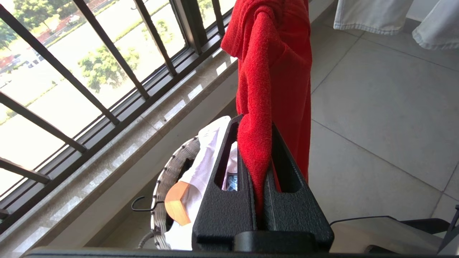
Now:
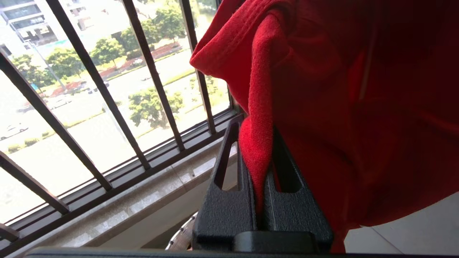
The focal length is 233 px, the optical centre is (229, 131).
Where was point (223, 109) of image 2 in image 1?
[180, 49]
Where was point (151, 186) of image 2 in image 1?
[126, 139]
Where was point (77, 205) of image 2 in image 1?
[56, 173]
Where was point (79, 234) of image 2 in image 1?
[69, 198]
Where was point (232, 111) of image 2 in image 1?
[189, 49]
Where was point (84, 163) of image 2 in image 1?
[52, 133]
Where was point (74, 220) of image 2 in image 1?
[60, 187]
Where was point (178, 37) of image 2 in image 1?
out of view
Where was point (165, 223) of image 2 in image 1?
[150, 171]
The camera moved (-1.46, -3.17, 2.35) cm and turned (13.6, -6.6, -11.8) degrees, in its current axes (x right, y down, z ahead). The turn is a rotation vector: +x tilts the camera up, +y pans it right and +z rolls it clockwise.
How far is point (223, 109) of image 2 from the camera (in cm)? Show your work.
Same point in image 1: (180, 49)
Lens distortion: small
With the camera's turn undone = (180, 49) rotated by (-13.6, 6.6, 11.8) degrees = (220, 103)
Disparity in y = 103 − 109 = -6 px, too small to triangulate
Depth ≈ 96.1 cm
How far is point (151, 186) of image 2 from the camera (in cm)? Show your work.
Same point in image 1: (126, 139)
Lens distortion: small
With the camera's turn undone = (126, 139) rotated by (-13.6, 6.6, 11.8) degrees = (149, 175)
Disparity in y = 175 − 186 = -11 px
Pixels from centre = 175 − 131 = 44 px
Depth = (focal length × move down − pixels from centre × move ahead) / disparity = (233 × (-3.17) − 44 × 2.35) / (-11) = (-738.61 − 103.4) / (-11) = -842.01 / (-11) = 76.5 cm
